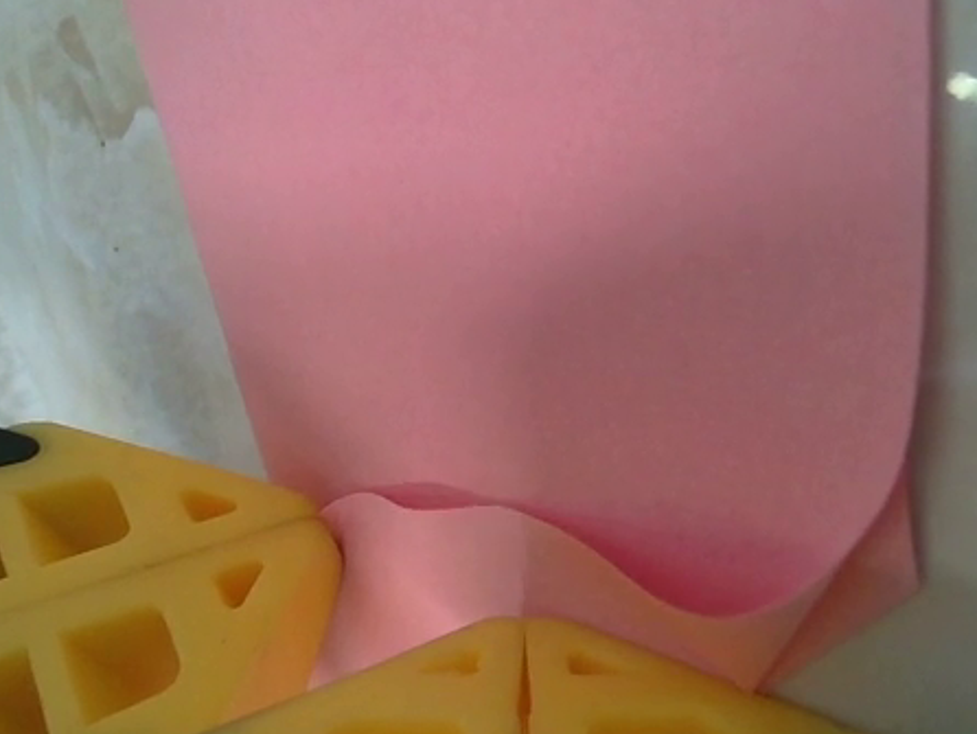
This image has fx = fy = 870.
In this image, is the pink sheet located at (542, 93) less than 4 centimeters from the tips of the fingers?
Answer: no
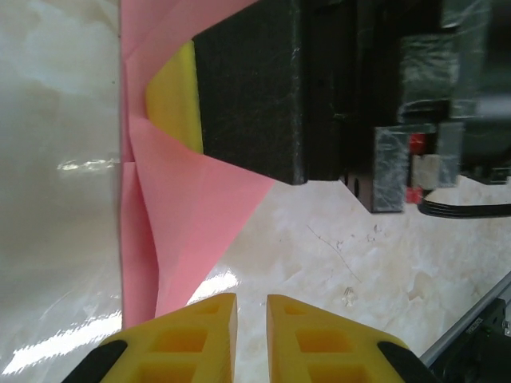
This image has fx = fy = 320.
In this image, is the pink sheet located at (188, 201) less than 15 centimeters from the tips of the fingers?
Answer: yes
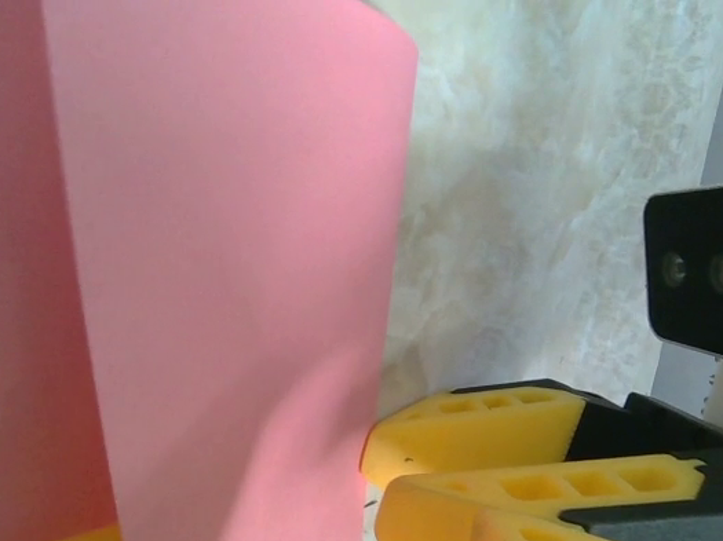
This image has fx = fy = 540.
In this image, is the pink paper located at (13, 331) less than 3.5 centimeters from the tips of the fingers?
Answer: no
